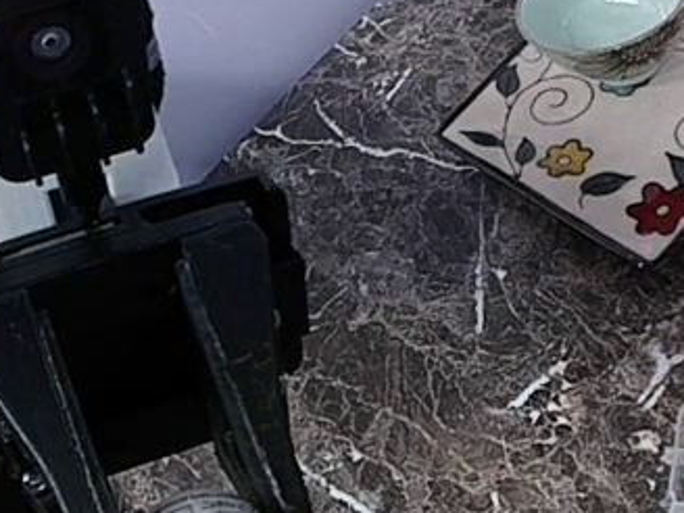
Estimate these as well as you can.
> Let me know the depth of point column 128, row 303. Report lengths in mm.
about 163mm
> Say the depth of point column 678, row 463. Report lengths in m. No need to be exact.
about 0.30m
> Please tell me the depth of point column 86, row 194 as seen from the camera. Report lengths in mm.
about 162mm
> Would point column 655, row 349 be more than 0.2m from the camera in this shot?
yep
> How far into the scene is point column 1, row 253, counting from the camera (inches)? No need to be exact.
about 6in
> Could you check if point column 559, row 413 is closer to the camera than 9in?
nope
